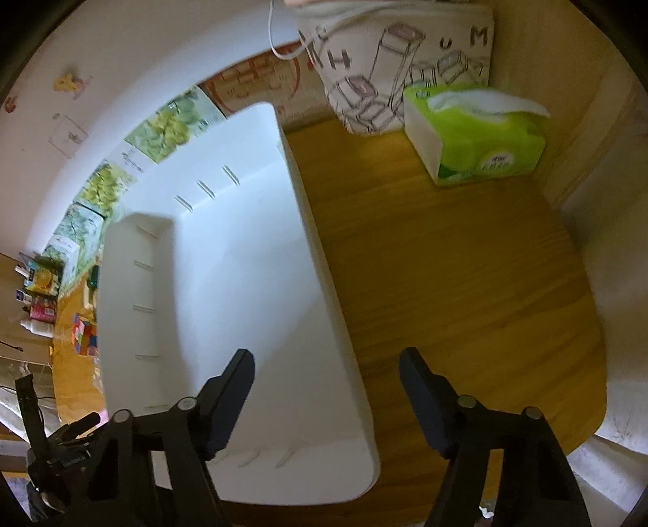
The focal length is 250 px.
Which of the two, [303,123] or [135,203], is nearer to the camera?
[135,203]

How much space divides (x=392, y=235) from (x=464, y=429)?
7.32 inches

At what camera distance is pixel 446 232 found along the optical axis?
210 millimetres

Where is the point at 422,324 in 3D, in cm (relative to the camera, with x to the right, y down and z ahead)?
(7.9, 3.2, 19.6)

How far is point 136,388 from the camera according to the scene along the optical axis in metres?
0.197

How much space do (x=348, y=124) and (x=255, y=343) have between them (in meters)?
0.263

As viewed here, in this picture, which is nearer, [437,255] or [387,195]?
[437,255]

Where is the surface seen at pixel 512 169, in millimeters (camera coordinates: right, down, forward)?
(199, -124, 191)

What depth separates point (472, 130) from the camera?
159 mm

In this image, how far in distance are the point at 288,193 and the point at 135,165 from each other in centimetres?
33.3

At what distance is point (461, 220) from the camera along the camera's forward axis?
0.685ft

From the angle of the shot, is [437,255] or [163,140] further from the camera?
[163,140]

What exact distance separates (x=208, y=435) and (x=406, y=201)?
24.0 centimetres

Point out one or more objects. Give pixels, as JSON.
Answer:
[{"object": "white bin", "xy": [320, 260]}]

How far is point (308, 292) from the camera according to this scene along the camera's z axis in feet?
0.739

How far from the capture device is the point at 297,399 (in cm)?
20.3

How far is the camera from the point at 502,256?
19.1 cm

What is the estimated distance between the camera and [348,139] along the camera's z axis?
264mm
